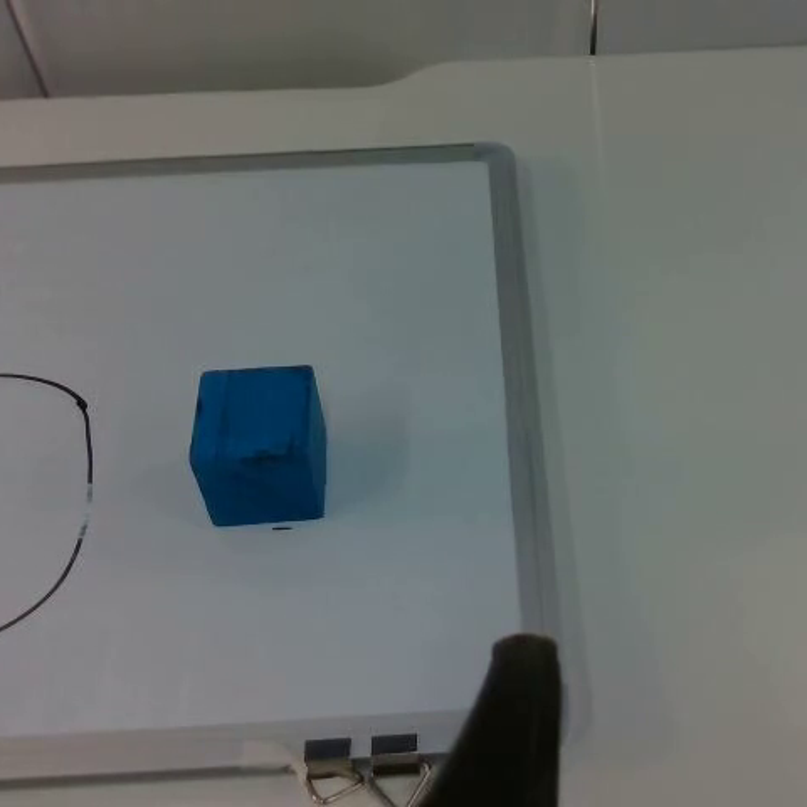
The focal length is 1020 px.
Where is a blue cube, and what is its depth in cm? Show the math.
Position in the image: (261, 444)
Opposite edges: (253, 369), (260, 524)
Apparent span = √((260 − 253)² + (524 − 369)²) = 155 px
Real span ≈ 6.7 cm
Distance = focal length × real span ÷ apparent span = 1020 × 6.7 ÷ 155 = 44.1 cm
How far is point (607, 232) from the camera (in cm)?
58.6
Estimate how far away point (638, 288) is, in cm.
55.5
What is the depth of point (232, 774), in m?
0.386
